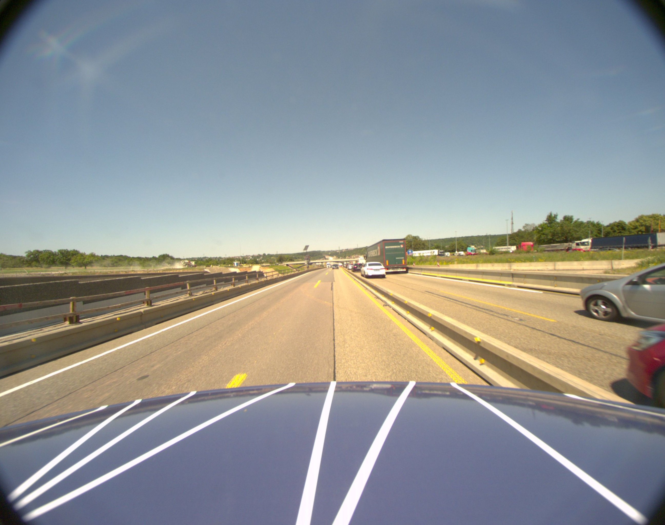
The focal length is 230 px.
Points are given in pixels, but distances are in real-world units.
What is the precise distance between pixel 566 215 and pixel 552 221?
144 inches

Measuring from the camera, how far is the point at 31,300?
88.2 feet

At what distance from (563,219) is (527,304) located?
98826 millimetres

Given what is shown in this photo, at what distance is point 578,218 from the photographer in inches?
3010

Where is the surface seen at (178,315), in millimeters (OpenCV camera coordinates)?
(-5246, 1709, 7914)

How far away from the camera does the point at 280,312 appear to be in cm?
805

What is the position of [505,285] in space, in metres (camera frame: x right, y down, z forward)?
(8.89, 1.03, 12.11)

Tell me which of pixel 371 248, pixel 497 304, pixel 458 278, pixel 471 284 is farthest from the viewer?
pixel 371 248

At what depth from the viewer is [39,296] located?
27.6 meters

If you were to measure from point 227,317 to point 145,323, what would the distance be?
6.83ft

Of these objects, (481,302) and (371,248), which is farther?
(371,248)

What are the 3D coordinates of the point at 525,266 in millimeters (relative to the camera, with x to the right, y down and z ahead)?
(20324, 185, 24818)

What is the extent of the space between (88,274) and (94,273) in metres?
1.47

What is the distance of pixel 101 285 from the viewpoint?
34884 millimetres

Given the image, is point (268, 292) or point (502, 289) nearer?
point (502, 289)

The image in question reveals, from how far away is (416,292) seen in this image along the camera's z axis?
11.9 metres

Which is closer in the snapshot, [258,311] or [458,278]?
[258,311]

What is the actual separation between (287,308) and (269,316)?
1181 mm

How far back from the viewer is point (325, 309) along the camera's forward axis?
8301 mm

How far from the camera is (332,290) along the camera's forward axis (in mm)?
13851

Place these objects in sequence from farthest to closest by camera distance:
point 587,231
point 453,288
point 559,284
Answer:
1. point 587,231
2. point 453,288
3. point 559,284

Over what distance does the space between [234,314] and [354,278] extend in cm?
1372

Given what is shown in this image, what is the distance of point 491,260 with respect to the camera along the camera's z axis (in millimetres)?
35103
